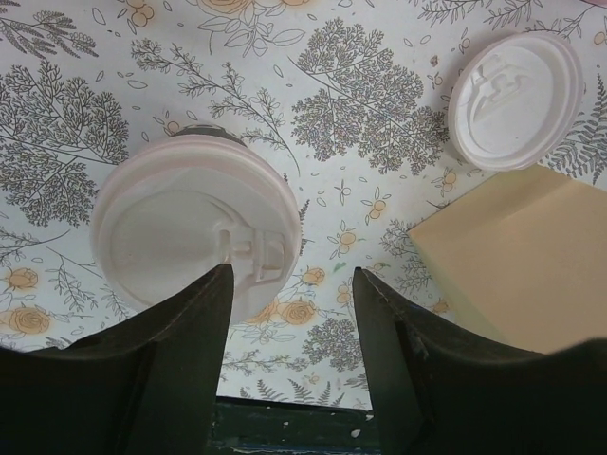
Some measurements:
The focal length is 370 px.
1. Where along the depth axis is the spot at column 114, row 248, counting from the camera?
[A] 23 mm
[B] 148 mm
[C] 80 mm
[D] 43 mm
[B]
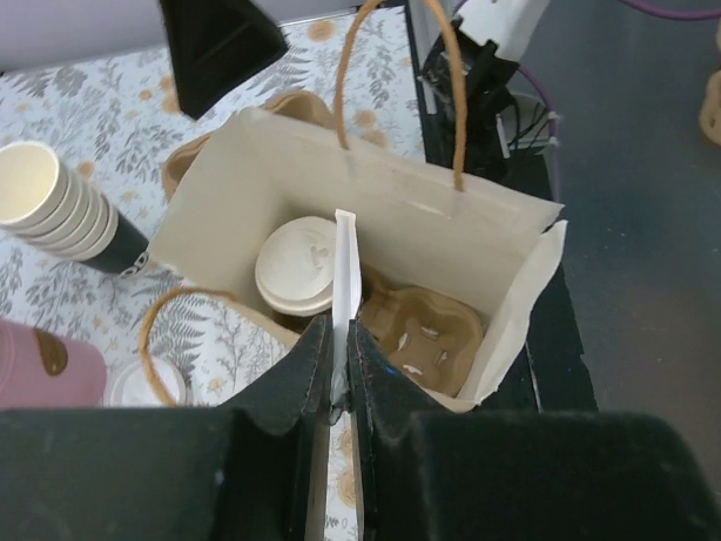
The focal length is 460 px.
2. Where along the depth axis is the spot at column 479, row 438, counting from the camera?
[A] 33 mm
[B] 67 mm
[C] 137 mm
[A]
